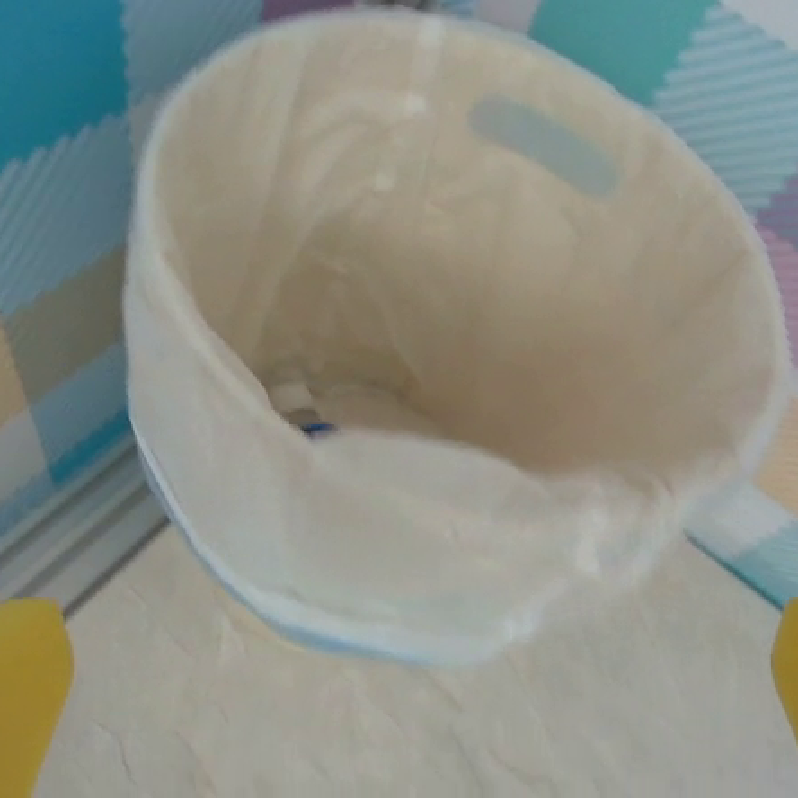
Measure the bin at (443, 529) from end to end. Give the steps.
Physical size ≈ 24.3 cm
Endpoints: (179, 88), (651, 560)
Apparent size = √((651 - 179)² + (560 - 88)²) = 668 px
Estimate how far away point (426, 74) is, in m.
0.36
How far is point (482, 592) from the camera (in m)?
0.23
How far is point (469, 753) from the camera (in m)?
0.45
